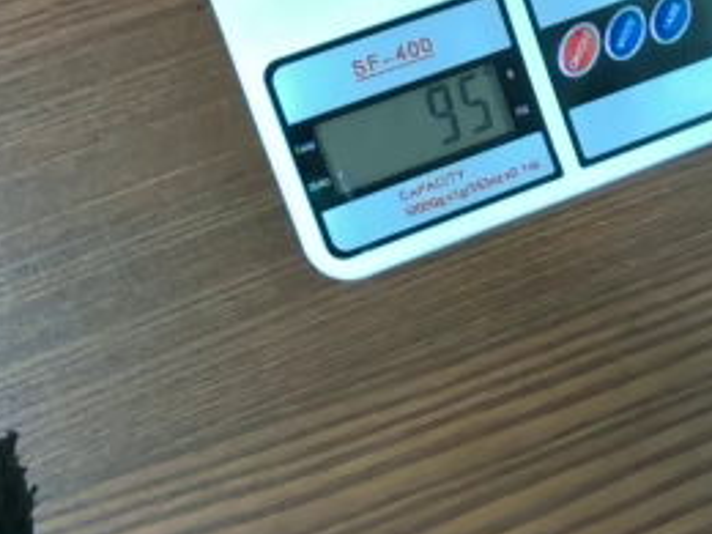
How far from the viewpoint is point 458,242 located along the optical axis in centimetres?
24.3

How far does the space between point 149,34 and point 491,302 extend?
124mm

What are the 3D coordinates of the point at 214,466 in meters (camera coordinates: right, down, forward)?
(-0.038, 0.054, 0.257)

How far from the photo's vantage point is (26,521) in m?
0.105

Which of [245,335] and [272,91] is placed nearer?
[272,91]

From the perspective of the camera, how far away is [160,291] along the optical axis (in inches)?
10.07

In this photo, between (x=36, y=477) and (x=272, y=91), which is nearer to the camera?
(x=272, y=91)

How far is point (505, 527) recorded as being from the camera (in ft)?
0.852

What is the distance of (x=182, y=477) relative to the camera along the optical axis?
0.844 ft

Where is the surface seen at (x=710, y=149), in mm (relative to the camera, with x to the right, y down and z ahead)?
(108, -35, 258)

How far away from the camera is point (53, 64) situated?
0.254 m

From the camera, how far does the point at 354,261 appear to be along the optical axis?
24.0cm

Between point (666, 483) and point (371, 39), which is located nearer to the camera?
point (371, 39)

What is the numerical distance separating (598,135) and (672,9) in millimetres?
42

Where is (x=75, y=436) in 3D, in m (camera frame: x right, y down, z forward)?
(-0.075, 0.045, 0.256)

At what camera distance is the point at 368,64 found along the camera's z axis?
233 mm

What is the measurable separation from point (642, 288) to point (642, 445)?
0.046 metres

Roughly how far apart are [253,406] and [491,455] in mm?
69

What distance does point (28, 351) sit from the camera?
0.256m

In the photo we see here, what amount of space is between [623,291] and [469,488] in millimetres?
72

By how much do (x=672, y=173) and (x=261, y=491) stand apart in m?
0.150
